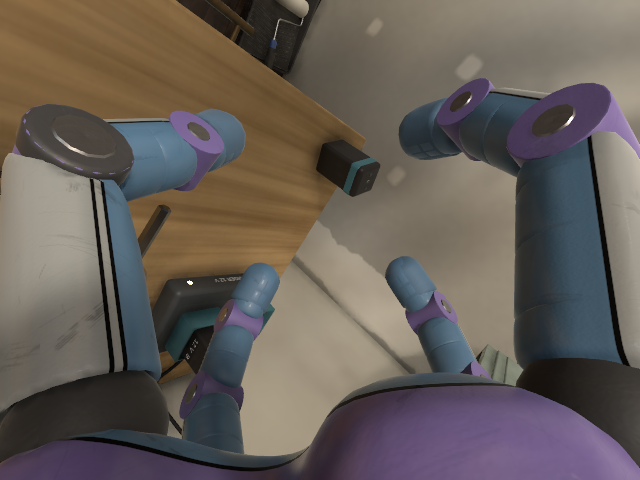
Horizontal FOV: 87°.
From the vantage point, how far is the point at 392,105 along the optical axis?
1198 mm

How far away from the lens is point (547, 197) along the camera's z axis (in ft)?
0.22

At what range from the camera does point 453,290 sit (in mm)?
1075

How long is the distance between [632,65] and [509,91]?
45.37 inches

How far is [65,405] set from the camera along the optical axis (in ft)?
0.15

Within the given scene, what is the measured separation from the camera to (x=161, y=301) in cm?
44.7

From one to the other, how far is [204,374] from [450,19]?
132.5 cm

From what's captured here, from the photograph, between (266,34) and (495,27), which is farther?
(266,34)

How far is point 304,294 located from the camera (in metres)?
1.21

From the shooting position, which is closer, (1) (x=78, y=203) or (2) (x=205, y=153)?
(1) (x=78, y=203)

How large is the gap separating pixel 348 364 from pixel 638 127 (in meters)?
0.99

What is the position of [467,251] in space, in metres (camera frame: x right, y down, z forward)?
(0.465, 0.036, 1.057)

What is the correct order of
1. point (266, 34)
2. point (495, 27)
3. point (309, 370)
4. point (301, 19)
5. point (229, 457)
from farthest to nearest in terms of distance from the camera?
point (301, 19), point (266, 34), point (495, 27), point (309, 370), point (229, 457)

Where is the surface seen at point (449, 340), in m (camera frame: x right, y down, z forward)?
(0.063, 0.049, 0.163)

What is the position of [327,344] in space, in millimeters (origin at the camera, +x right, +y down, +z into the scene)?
(23, 316, 1015)

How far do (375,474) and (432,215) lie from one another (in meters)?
1.15

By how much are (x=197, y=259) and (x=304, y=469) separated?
0.47 meters

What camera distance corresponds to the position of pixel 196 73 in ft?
1.02

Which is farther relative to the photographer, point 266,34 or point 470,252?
point 266,34

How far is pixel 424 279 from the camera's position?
7.16 inches

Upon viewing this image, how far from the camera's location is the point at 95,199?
0.07 meters

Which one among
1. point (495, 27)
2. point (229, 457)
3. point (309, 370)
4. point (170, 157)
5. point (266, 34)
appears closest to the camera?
point (229, 457)

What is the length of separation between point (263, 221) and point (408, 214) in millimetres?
749
